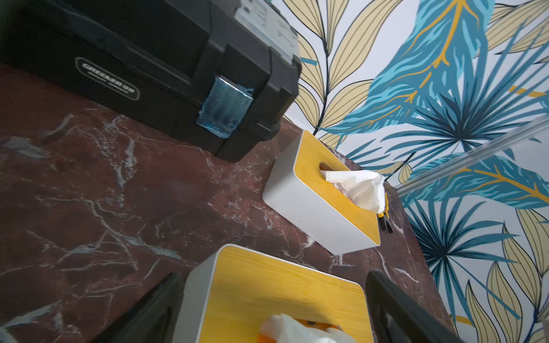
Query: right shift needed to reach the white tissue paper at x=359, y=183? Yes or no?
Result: yes
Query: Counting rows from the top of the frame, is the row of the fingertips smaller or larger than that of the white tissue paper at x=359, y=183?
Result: larger
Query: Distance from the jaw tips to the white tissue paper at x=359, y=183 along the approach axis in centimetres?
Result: around 21.3 centimetres
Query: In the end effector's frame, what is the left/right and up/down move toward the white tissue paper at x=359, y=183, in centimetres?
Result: 14.1 centimetres right, 7.4 centimetres down
